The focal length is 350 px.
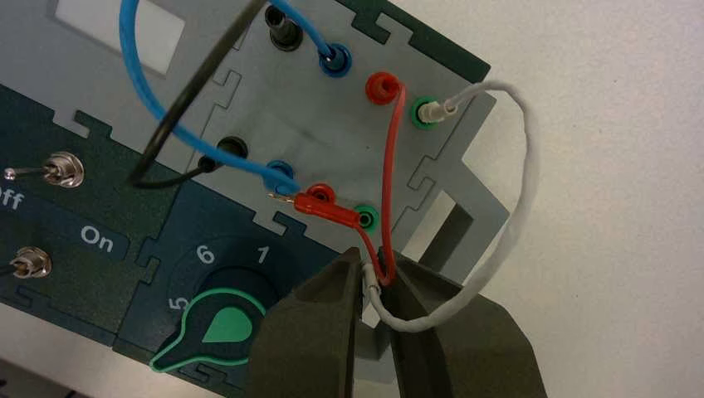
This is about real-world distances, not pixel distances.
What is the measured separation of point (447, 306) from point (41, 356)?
365mm

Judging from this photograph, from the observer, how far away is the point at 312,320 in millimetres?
78

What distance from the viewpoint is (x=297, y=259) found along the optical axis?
0.18 m

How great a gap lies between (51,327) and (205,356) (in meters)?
0.21

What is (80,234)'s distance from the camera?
172 millimetres

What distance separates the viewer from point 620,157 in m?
0.25

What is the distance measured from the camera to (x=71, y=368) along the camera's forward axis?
11.66 inches

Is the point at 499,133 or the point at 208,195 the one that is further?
the point at 499,133

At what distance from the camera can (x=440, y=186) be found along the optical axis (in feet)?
0.55

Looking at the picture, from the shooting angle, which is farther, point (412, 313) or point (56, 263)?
point (56, 263)

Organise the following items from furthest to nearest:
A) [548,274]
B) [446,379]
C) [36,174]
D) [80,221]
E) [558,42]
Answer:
[548,274]
[558,42]
[80,221]
[36,174]
[446,379]

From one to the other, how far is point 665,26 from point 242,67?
10.56 inches

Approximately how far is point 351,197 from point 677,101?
24.5 centimetres

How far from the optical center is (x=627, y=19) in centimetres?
22.6

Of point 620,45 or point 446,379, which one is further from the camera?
point 620,45

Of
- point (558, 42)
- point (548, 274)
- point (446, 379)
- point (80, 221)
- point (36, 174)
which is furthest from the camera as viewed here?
point (548, 274)

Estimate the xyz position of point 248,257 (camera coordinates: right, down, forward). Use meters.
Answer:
(-0.049, 0.028, 0.176)

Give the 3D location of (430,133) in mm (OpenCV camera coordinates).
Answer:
(38, -31, 160)

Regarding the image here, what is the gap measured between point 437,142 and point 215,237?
115 millimetres

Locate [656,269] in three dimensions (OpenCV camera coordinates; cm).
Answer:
(24.4, 5.5, 27.6)

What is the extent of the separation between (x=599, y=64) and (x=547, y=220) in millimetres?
112

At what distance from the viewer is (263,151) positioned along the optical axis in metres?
0.16

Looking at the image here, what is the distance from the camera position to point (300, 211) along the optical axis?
16.1 centimetres
